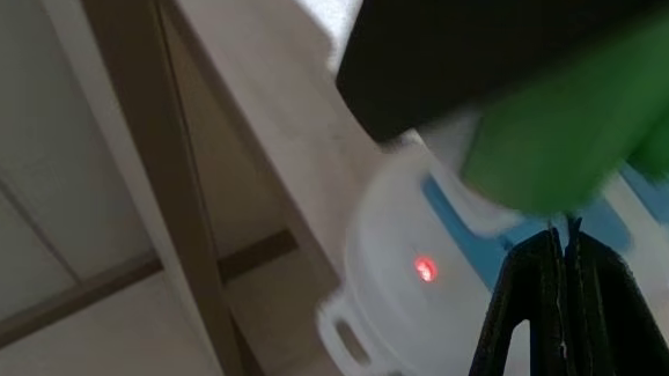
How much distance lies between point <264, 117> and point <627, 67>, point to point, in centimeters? They're about 12 centimeters apart.
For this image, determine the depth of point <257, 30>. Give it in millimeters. Somewhere near 210 millimeters.
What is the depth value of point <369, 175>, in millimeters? Estimated at 212 millimeters.
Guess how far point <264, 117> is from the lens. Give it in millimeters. The camera is 203 millimeters from point <264, 117>.
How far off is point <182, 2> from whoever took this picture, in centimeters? About 21 centimeters from the camera.
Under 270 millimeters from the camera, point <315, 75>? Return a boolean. true
